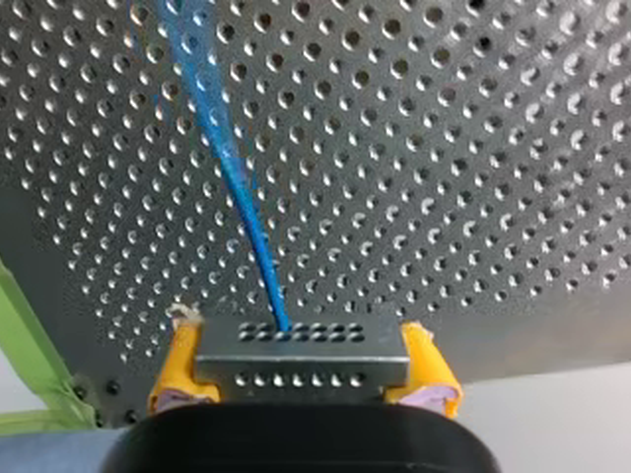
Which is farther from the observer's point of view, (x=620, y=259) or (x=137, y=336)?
(x=137, y=336)

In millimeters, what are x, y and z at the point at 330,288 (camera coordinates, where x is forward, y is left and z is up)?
(374, -9, -33)

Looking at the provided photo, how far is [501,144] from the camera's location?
12.53 inches

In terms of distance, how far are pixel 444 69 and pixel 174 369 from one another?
0.235 metres

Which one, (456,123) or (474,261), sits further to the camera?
(474,261)

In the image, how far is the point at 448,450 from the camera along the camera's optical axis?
8.0 centimetres

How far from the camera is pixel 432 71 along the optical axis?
30.3cm

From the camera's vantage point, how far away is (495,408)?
413 mm

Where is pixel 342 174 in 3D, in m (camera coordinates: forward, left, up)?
(0.335, -0.015, 0.035)

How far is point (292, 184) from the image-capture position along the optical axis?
344 millimetres

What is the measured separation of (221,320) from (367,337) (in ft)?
0.101

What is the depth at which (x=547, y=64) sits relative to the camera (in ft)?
0.973

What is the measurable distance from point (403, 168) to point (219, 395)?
236 mm

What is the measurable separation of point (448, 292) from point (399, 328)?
25.6 centimetres

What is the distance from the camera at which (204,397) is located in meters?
0.111

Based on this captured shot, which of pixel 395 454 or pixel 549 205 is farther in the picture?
pixel 549 205

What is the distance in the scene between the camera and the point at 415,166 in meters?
0.329

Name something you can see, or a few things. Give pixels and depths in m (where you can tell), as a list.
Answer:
- blue cable [227,164]
- grey metal connector [302,347]: 0.114 m
